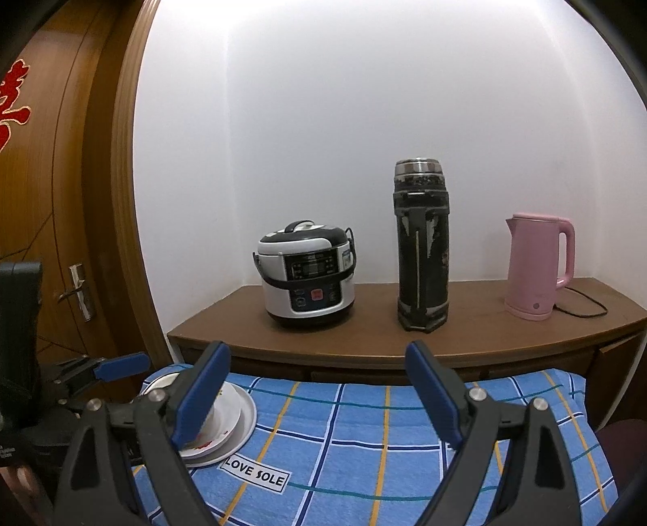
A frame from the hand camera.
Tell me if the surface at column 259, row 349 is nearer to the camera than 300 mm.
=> nope
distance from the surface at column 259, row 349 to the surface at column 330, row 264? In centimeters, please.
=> My estimate is 22.1 cm.
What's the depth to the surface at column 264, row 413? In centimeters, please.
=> Somewhere near 33.3 cm.
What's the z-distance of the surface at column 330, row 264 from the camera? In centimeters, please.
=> The depth is 49.4 cm.
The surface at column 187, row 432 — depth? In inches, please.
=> Around 2.3 in.
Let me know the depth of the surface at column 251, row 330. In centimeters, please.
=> The camera is 53.9 cm from the surface at column 251, row 330.
